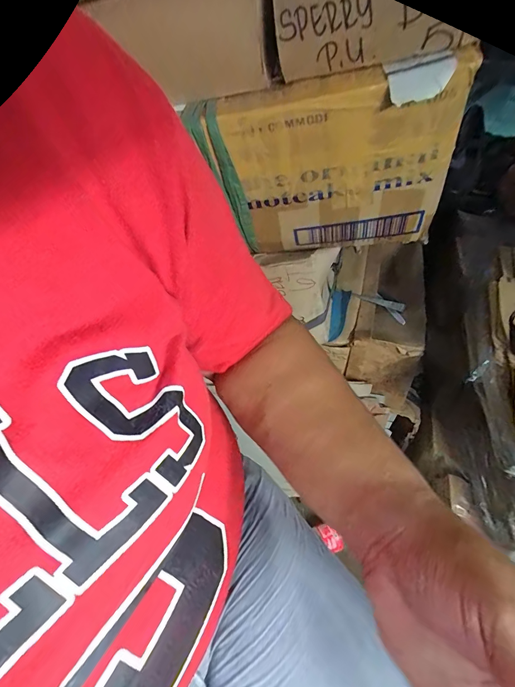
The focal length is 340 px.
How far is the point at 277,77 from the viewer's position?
34.1 centimetres

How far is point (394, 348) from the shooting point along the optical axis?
53.3 cm

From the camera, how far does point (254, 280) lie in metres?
0.27

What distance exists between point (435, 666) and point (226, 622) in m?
0.16

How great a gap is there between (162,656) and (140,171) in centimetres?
23.4

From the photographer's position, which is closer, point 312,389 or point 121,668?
point 121,668

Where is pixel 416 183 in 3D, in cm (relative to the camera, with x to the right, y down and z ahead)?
(17.5, -17.7, 37.9)

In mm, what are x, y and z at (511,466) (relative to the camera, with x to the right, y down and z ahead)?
(270, 131, 364)

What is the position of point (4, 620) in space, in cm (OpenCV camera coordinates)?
(-8.7, 9.5, 11.7)

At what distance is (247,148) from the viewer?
1.175 feet

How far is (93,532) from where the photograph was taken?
13.3 cm

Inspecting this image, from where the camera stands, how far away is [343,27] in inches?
11.41

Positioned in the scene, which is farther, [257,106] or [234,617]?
[257,106]

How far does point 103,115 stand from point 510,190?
747mm

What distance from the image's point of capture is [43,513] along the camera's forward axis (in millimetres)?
126

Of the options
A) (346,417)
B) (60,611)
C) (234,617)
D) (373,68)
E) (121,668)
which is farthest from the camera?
(373,68)

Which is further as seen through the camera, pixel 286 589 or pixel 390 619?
pixel 286 589

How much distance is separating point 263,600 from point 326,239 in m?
0.40

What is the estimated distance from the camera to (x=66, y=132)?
13.5 cm

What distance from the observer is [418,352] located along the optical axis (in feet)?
1.73

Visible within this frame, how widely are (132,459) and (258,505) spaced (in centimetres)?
20.5

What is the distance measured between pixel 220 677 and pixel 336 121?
1.530 ft

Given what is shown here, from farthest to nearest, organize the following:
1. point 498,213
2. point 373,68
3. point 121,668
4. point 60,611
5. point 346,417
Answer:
point 498,213
point 373,68
point 346,417
point 121,668
point 60,611
